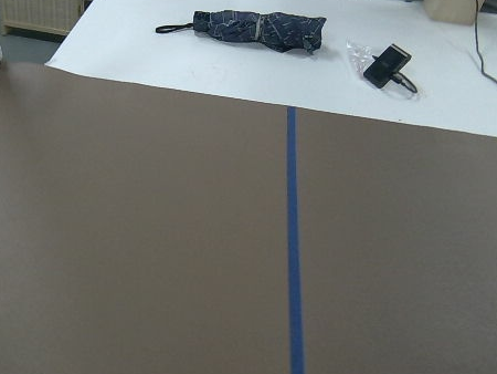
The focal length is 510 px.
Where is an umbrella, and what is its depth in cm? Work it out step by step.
Pixel: (283, 32)
Edges: (238, 41), (242, 11)
Span in pixels = √((242 − 238)² + (41 − 11)²) = 30 px
Real span ≈ 5.7 cm
Depth = focal length × real span / span in pixels = 510 × 5.7 / 30 = 96.9 cm
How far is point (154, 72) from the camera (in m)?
0.870
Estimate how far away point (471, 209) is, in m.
0.519
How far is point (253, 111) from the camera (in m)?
0.625
